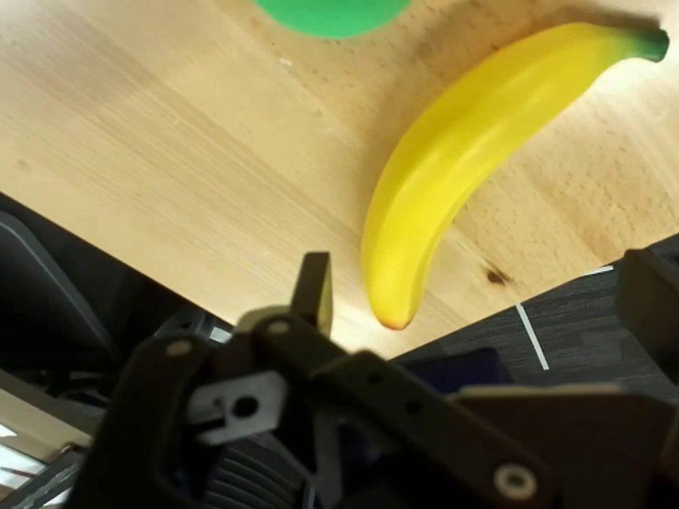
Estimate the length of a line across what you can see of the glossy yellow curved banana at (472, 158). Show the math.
True span ≈ 13.6 cm
Edge pixels: (362, 274), (598, 26)
Apparent span = sqrt((598 - 362)^2 + (274 - 26)^2) = 342 px
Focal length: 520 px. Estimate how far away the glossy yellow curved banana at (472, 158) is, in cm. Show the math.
Depth = focal length * true span / apparent span = 520 * 13.6 / 342 = 20.7 cm
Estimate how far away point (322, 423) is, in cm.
9.4
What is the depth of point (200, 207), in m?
0.27
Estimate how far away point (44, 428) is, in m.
1.03
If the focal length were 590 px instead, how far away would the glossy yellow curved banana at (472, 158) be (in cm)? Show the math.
Depth = focal length * true span / apparent span = 590 * 13.6 / 342 = 23.5 cm
